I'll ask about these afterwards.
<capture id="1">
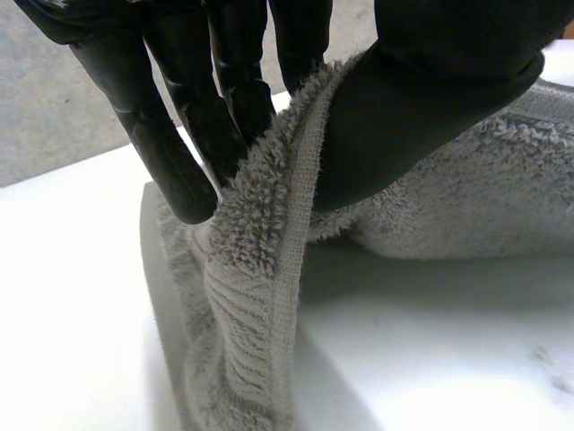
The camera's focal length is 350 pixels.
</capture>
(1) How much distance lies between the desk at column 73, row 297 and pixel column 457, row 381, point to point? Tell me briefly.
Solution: They're about 28.9 centimetres apart.
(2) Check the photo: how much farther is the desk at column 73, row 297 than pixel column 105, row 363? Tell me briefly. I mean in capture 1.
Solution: 6.1 centimetres.
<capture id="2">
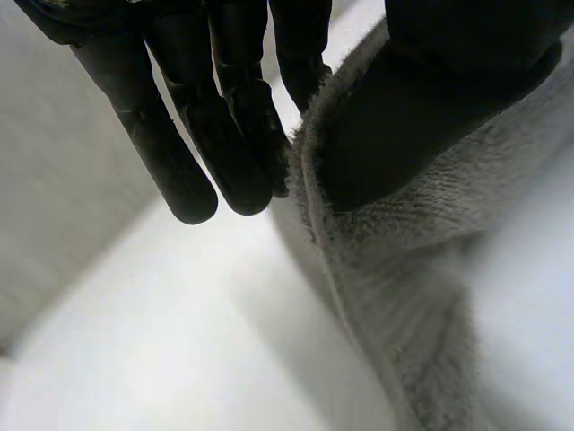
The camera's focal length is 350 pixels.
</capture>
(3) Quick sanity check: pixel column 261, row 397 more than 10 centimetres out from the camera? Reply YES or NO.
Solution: YES
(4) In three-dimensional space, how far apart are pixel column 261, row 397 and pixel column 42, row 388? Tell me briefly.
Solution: They're about 34.2 centimetres apart.
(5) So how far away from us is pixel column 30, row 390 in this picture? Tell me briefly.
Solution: Looks like 43.3 centimetres.
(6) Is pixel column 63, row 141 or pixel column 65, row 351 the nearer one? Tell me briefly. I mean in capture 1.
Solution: Pixel column 65, row 351 is closer.
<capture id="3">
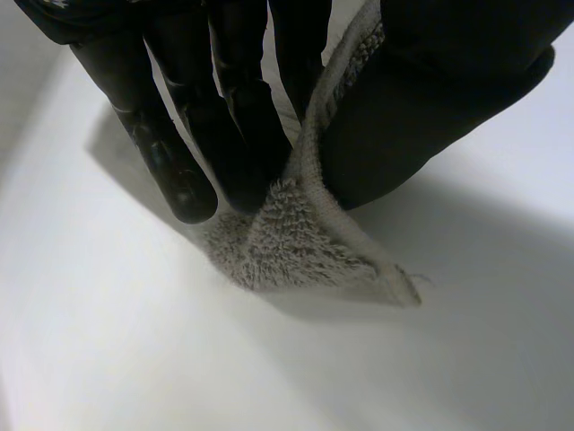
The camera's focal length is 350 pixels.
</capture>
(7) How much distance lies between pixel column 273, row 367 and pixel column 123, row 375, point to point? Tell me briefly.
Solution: It comes to 13.2 centimetres.
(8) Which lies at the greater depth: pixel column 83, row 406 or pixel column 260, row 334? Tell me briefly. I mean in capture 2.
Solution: pixel column 83, row 406
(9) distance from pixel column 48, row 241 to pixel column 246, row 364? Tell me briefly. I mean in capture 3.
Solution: roughly 32.0 centimetres
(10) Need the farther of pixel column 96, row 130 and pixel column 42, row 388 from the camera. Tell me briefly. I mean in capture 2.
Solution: I think pixel column 96, row 130.
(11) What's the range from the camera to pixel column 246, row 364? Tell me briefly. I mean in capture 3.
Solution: I'd say 23.1 centimetres.
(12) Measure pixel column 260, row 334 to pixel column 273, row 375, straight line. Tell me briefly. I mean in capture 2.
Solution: Straight line: 3.6 centimetres.
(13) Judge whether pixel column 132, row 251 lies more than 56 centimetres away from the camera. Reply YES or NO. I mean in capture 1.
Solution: NO
